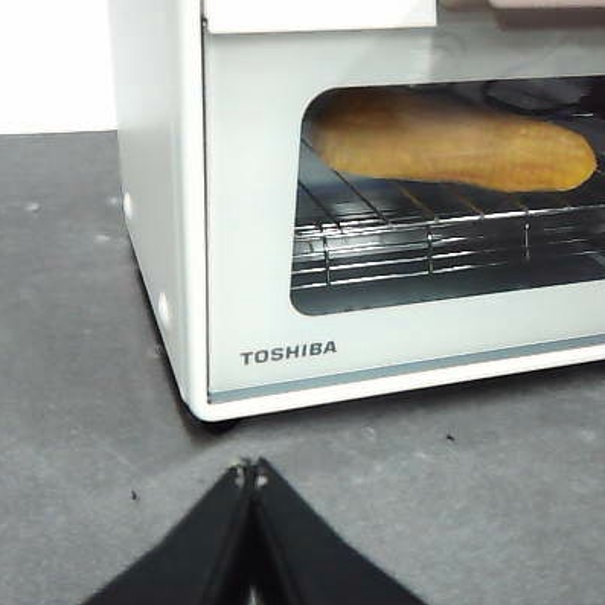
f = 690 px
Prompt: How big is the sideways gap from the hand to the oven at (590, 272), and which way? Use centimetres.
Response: Right: 14.8 centimetres

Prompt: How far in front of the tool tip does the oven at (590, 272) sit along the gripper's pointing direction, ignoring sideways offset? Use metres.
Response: ~0.192 metres

